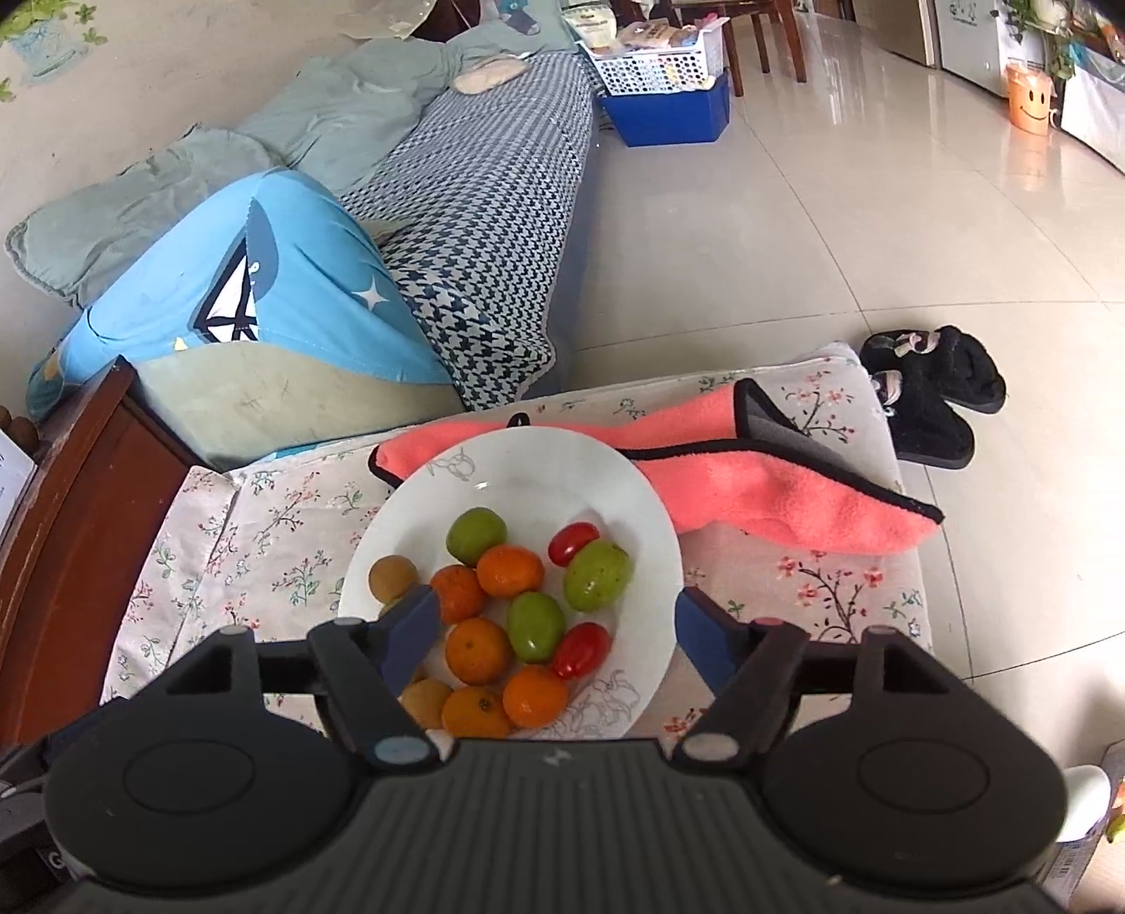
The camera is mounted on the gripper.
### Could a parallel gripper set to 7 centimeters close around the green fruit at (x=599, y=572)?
yes

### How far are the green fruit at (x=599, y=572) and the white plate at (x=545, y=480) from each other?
7.9 centimeters

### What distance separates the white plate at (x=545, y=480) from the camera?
29.3 centimeters

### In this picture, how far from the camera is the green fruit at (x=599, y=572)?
23.0 centimeters

